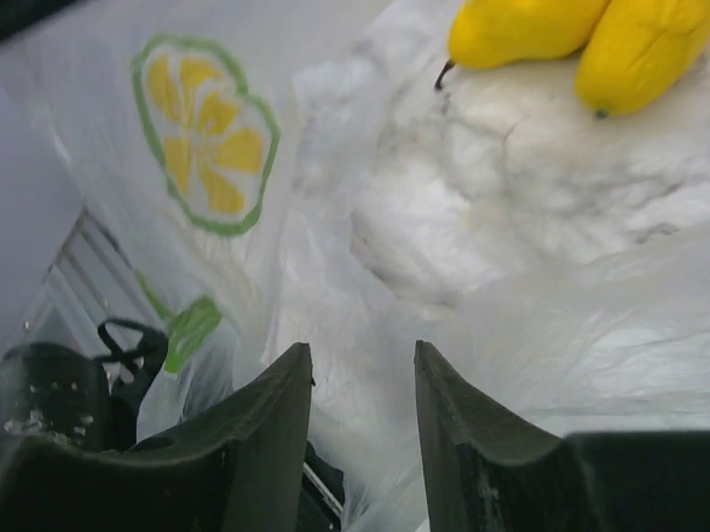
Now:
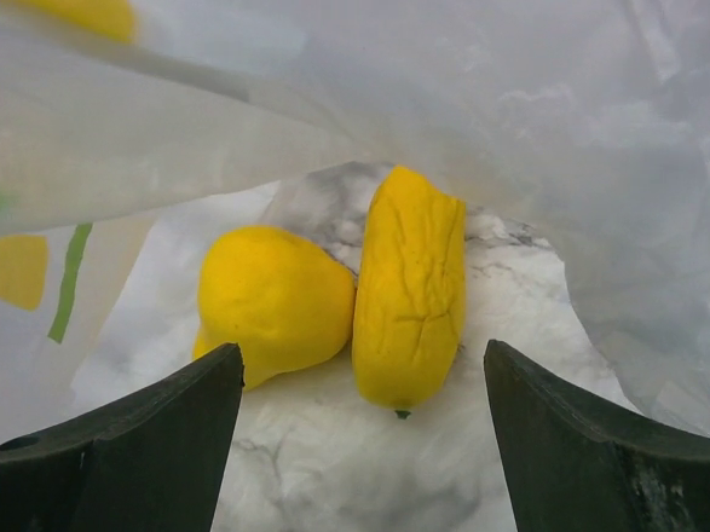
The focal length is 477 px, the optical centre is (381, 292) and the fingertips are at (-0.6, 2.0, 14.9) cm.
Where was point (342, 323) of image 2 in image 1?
[588, 21]
